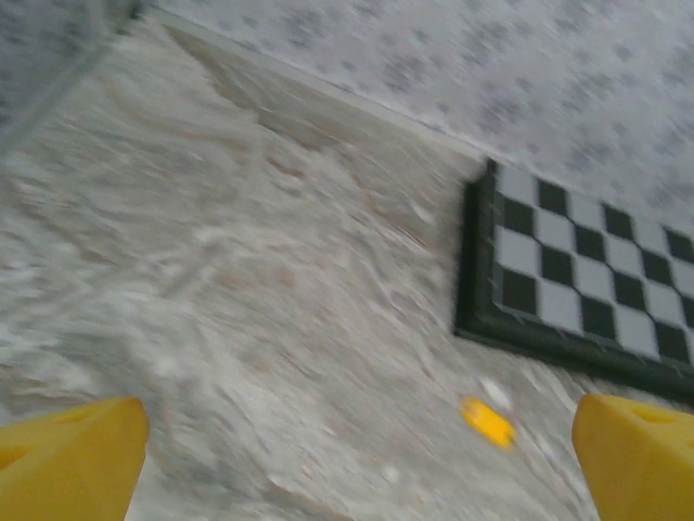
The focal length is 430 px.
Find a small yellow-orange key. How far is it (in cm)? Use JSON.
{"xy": [497, 429], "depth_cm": 33.9}
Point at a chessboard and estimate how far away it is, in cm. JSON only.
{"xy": [575, 282], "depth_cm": 38.3}
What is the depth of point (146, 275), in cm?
31.8
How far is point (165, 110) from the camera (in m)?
0.391
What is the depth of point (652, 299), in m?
0.402
